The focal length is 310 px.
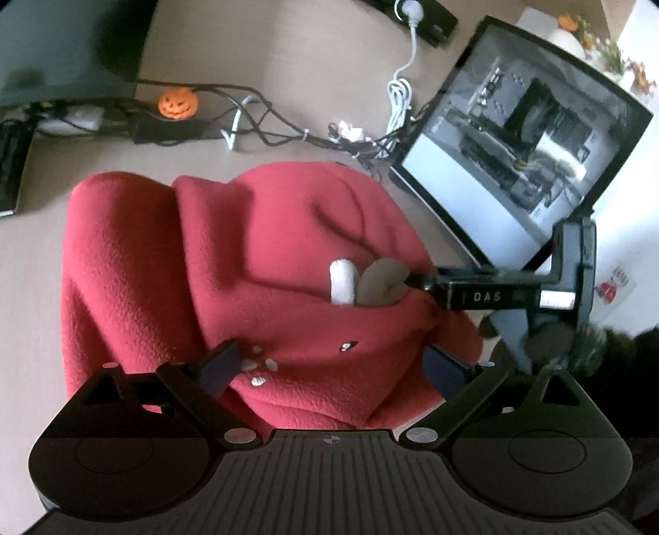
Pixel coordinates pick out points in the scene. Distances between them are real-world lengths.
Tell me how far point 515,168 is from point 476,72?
0.633ft

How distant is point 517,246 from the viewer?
429 millimetres

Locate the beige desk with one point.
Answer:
(37, 288)

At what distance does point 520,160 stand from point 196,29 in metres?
0.555

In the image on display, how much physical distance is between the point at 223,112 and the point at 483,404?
0.500 m

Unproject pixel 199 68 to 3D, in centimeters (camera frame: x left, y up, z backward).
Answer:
(19.6, 31.1, -35.7)

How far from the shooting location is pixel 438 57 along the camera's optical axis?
0.499m

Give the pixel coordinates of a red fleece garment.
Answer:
[263,263]

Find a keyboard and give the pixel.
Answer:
[10,164]

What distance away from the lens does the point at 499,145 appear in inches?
17.41

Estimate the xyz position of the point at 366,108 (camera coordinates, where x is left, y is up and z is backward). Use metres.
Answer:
(-0.075, 0.333, -0.556)

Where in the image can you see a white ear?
(341, 280)

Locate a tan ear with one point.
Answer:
[382,280]

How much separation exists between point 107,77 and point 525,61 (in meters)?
0.596

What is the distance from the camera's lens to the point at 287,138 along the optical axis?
19.78 inches

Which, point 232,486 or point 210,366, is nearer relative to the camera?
point 232,486

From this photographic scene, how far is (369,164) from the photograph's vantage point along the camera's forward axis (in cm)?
58.6

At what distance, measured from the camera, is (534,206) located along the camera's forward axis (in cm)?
46.3

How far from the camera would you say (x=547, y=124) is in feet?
1.181

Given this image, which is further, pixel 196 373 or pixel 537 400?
pixel 196 373

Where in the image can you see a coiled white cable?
(399, 95)

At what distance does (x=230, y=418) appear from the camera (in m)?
0.069

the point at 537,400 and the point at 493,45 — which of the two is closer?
the point at 537,400
